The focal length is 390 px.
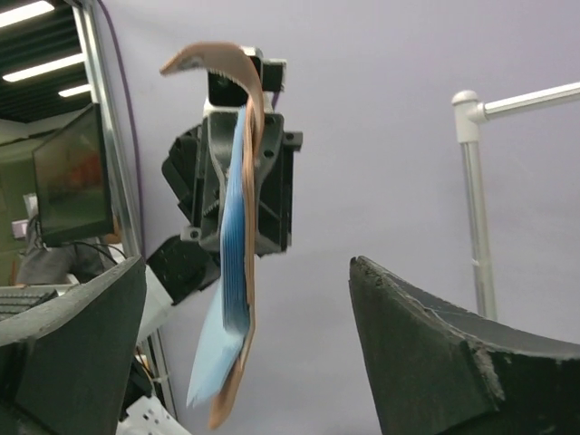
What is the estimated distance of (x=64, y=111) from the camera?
4.410 metres

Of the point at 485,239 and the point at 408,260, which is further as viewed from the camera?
the point at 408,260

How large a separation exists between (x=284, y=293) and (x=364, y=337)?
59.1 cm

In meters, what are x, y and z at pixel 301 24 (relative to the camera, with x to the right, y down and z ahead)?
(0.018, -0.325, 0.661)

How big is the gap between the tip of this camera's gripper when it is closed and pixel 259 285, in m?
0.580

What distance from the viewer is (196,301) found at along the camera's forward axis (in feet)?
2.405

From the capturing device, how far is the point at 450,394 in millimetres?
78

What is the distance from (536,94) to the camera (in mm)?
465

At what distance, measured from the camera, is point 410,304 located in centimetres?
9.9

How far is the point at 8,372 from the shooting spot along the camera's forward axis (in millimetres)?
61

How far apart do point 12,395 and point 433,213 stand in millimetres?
675

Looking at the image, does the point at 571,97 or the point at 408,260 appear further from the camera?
the point at 408,260

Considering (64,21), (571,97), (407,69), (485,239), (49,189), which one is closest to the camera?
(571,97)

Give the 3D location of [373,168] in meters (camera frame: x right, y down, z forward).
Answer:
(0.139, -0.083, 0.675)

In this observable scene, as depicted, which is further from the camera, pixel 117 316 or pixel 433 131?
pixel 433 131

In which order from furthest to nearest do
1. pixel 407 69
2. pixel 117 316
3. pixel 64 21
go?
pixel 64 21, pixel 407 69, pixel 117 316

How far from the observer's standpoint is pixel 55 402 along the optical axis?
0.252 ft

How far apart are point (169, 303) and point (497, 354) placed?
36.8 centimetres

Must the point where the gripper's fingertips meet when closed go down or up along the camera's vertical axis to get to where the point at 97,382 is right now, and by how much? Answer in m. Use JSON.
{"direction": "down", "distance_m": 0.026}

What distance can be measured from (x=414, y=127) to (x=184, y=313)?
0.529m

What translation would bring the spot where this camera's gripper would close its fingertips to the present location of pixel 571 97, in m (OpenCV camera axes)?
(0.319, -0.147, 0.304)

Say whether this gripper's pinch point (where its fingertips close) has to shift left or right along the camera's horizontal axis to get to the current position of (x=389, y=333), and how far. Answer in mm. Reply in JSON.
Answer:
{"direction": "right", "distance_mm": 44}

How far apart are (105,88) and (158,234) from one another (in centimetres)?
28.3

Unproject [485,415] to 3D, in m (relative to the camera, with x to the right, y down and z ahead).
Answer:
(0.032, 0.033, 0.068)

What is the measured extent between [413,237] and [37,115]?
4.950 m

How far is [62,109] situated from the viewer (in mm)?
4323

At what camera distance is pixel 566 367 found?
0.051 meters
